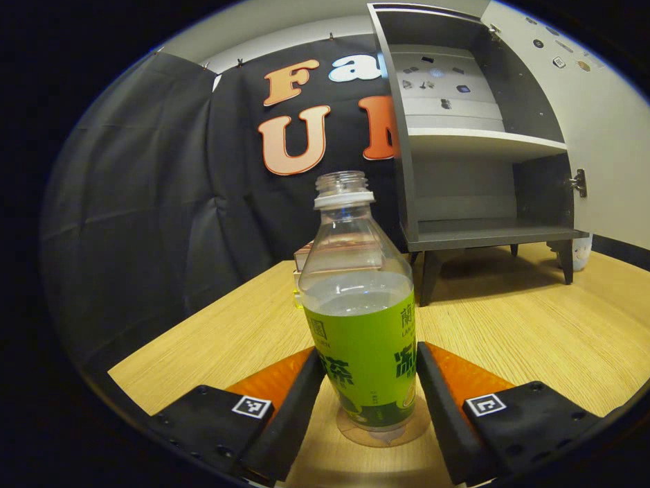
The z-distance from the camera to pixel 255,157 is 84.3 centimeters.
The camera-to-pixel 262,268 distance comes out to 96.2 centimeters.
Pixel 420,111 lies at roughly 48.8 centimeters from the camera.
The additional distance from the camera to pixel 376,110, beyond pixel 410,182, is 36.4 centimeters.
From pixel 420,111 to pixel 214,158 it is 84.1 centimeters.
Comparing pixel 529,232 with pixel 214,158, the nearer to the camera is pixel 529,232.
